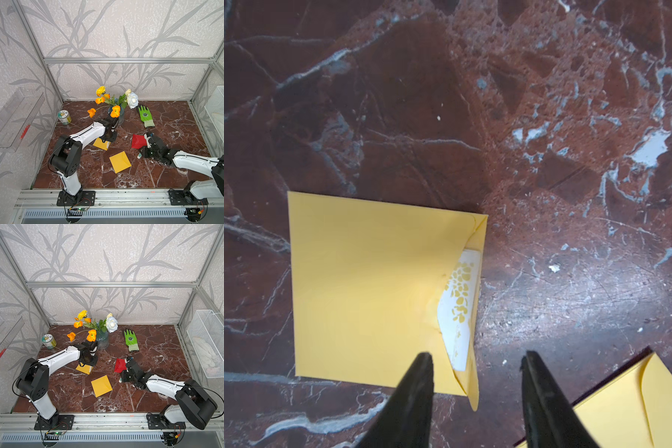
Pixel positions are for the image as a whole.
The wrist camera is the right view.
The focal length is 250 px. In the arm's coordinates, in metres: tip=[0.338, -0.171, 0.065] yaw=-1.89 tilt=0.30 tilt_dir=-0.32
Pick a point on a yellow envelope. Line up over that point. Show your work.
Yellow envelope: pixel (372, 290)
Where the gripper would land: (477, 298)
Offset right in the image ≈ -0.063 m
Offset up in the image ≈ 0.005 m
Image right, in the arm's axes = (cos(yaw), sin(yaw)) = (cos(-1.89), sin(-1.89)) = (-0.314, -0.949)
Image up, in the arm's axes = (-sin(yaw), cos(yaw)) = (0.949, -0.314)
Move = offset right × image right + offset up × image up = -0.063 × (-0.314, -0.949) + 0.005 × (0.949, -0.314) = (0.025, 0.058) m
New position = tip + move = (0.338, -0.171) + (0.025, 0.058) = (0.363, -0.113) m
Distance to move = √(0.025² + 0.058²) = 0.063 m
Already lined up (within 0.02 m)? 0.063 ≥ 0.02, so no
